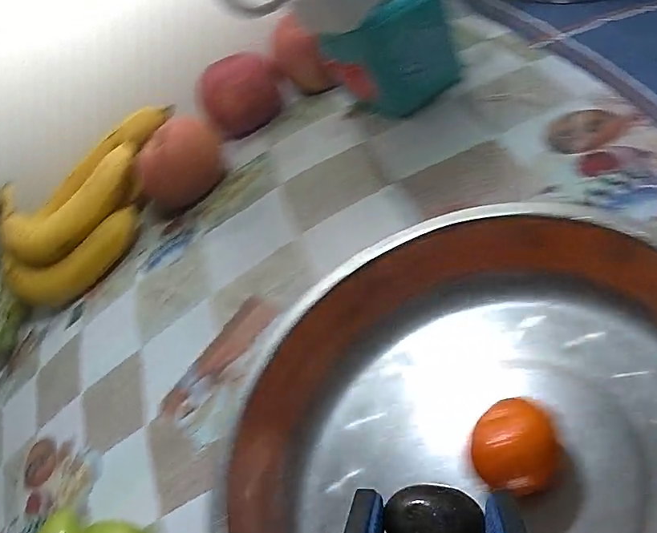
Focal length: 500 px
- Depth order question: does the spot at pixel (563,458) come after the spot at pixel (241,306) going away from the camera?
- nope
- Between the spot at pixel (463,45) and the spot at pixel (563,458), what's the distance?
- ~339mm
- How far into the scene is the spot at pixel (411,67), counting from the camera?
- ~312mm
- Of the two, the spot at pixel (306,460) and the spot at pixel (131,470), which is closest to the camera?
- the spot at pixel (306,460)
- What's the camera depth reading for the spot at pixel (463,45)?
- ~375mm
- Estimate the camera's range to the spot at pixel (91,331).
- ~366mm
